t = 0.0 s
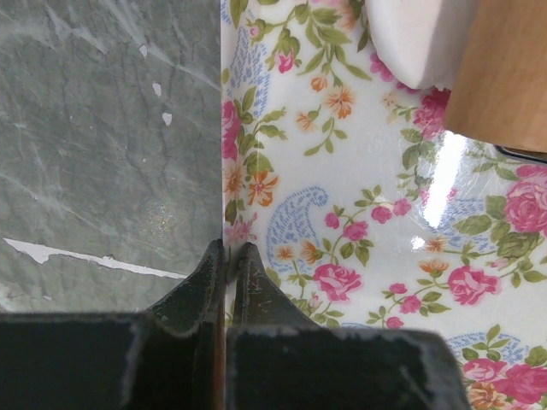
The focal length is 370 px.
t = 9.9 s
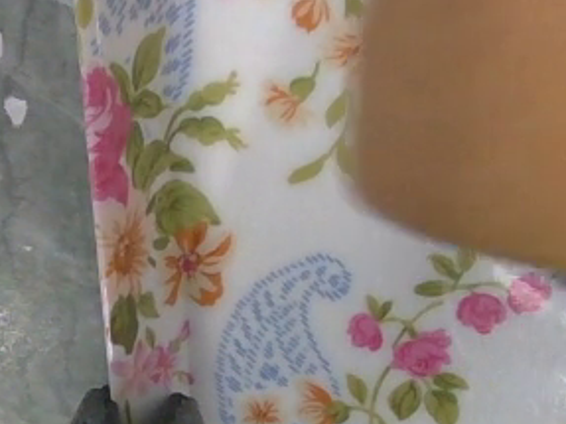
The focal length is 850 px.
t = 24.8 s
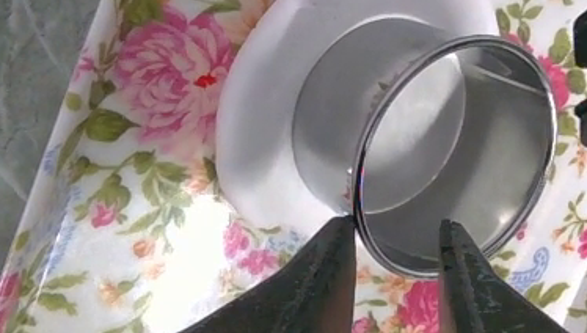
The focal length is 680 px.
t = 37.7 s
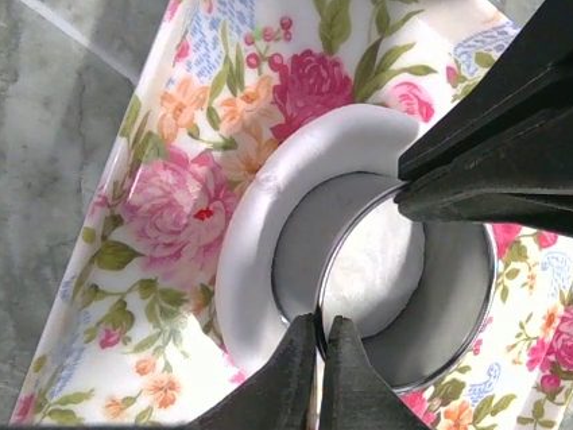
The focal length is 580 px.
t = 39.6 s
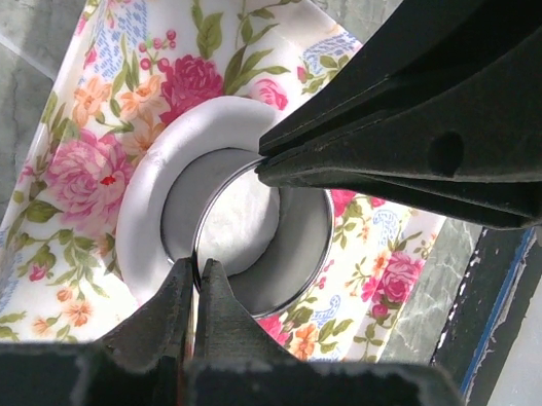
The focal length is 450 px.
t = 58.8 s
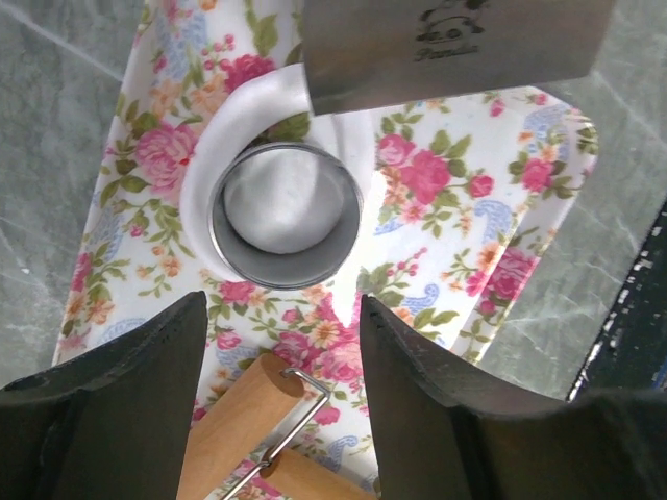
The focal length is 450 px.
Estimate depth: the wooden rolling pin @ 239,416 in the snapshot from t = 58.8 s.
217 millimeters
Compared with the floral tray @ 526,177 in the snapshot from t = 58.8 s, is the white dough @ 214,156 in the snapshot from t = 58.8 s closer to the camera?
Yes
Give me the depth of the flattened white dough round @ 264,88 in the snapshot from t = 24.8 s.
164 millimeters
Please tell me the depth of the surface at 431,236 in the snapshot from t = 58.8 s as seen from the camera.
237 millimeters
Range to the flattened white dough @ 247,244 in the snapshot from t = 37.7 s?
148 millimeters
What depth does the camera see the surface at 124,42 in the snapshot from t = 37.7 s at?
142 millimeters
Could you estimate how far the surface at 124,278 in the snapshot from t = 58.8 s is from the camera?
206 millimeters
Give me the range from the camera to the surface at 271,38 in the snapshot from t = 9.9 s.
130 millimeters
